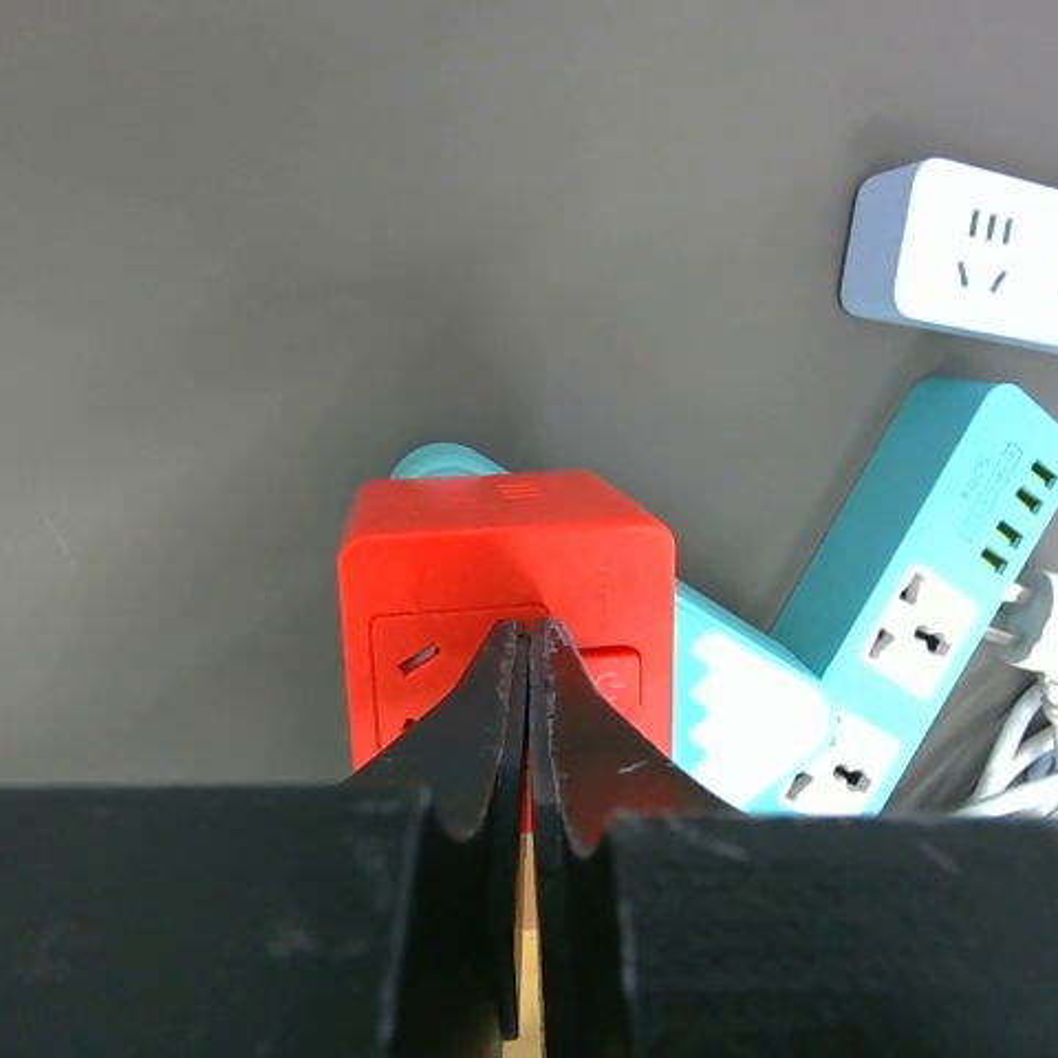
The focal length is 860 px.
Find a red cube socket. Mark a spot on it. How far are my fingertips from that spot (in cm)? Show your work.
Where the fingertips would meet: at (528, 641), depth ≈ 14.9 cm
Red cube socket: at (446, 556), depth ≈ 14.2 cm
Ahead = object depth - fingertip depth = 14.2 - 14.9 = -0.7 cm
Right of the fingertips ≈ -1.4 cm
Down from the fingertips ≈ -1.5 cm
Straight-line distance = √(ahead² + right² + down²) = √((-0.7)² + (-1.4)² + (-1.5)²) = 2.2 cm
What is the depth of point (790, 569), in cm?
27.6
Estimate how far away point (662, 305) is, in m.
0.243
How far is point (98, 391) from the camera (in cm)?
20.1
